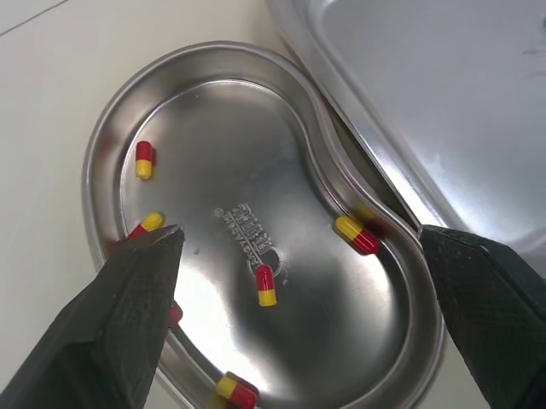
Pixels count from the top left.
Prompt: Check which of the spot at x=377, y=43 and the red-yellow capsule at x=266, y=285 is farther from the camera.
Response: spot at x=377, y=43

